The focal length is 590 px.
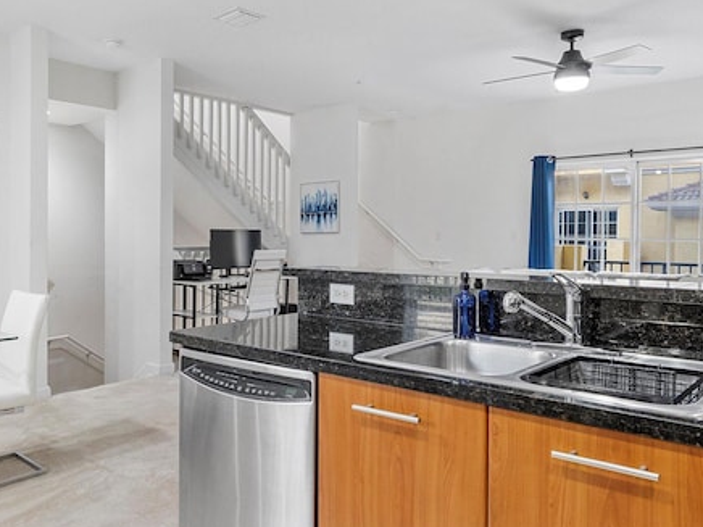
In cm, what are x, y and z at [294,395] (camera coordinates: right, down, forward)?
(-16, 36, 162)

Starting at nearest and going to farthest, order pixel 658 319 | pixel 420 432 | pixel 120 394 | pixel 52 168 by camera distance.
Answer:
pixel 420 432, pixel 658 319, pixel 120 394, pixel 52 168

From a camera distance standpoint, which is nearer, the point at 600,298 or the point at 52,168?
the point at 600,298

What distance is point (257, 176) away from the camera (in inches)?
298

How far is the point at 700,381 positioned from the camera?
145 cm

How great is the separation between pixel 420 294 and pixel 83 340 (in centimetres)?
566

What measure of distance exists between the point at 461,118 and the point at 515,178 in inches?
40.5

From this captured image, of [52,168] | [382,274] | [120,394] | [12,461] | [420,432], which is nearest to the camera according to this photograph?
[420,432]

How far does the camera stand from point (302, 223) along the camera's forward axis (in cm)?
736

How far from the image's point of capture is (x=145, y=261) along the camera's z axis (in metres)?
5.07

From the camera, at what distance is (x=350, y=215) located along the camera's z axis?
691cm

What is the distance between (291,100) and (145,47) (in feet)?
7.27

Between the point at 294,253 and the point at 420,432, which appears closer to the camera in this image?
the point at 420,432

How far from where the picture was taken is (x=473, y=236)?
7.48 meters

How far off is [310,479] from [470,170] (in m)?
6.30

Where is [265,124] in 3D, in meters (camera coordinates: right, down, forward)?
(-1.21, -1.94, 8.14)

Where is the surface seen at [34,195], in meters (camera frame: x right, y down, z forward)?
(-2.32, -0.50, 4.21)

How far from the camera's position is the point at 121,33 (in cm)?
432

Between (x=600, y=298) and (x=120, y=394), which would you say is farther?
(x=120, y=394)

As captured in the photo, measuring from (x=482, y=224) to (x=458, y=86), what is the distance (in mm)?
1922

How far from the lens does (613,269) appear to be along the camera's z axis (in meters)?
6.56

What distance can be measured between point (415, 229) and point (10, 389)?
19.1 ft

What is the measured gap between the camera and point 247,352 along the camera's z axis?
1723mm
